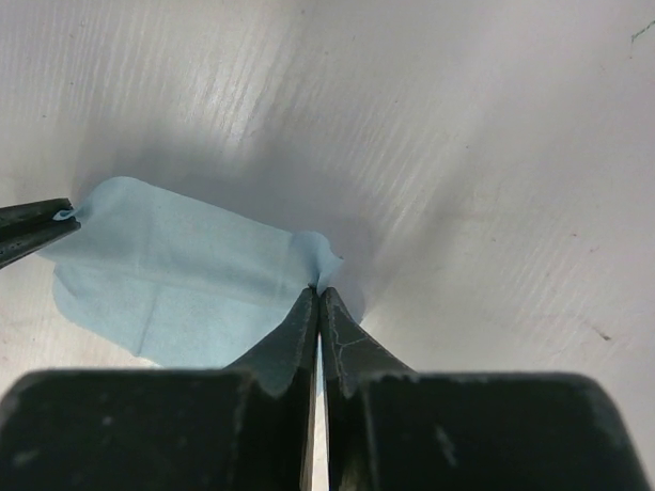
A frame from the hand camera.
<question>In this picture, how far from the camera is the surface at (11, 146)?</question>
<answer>Somewhere near 18.1 centimetres.</answer>
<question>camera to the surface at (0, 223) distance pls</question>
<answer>Approximately 12.0 centimetres.</answer>
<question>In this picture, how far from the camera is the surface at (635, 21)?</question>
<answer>Its depth is about 13.3 centimetres.</answer>
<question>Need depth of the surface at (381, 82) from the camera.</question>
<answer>About 15.0 centimetres.</answer>
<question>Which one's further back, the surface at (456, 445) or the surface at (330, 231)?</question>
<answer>It would be the surface at (330, 231).</answer>
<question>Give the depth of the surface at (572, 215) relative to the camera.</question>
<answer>The camera is 15.2 centimetres from the surface at (572, 215).</answer>
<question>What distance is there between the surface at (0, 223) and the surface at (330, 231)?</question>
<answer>~10.8 centimetres</answer>
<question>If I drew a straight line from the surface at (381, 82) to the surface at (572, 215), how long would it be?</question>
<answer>Looks like 8.5 centimetres.</answer>
